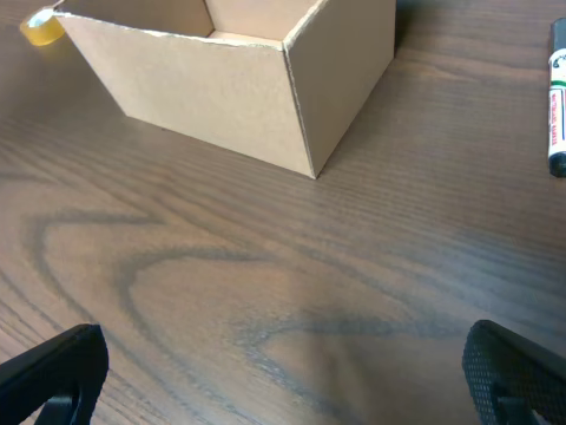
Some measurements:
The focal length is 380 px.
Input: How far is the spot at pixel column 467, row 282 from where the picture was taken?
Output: ~7.7 in
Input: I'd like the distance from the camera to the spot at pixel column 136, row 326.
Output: ~8.7 in
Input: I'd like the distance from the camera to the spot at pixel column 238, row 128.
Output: ~9.9 in
